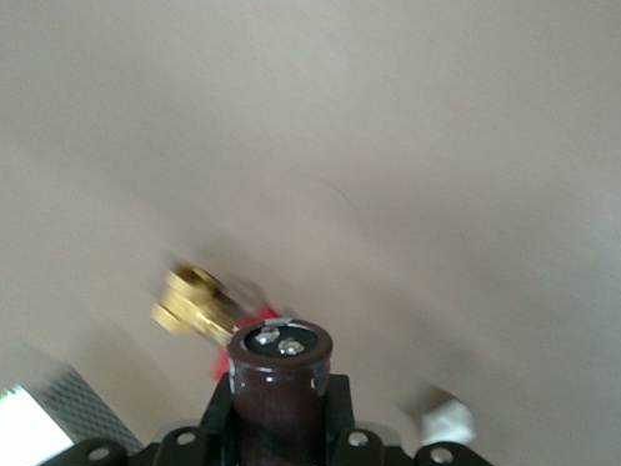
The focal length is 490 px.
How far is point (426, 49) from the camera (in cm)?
24.9
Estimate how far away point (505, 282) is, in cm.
27.0
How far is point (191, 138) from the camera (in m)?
0.280
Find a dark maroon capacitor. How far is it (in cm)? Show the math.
Location: (278, 355)
Edge pixels: (240, 424), (324, 424)
Size in the image = 324 − 240 = 84 px
Real size ≈ 2.3 cm
Depth = focal length × real size / size in the image = 490 × 2.3 / 84 = 13.4 cm
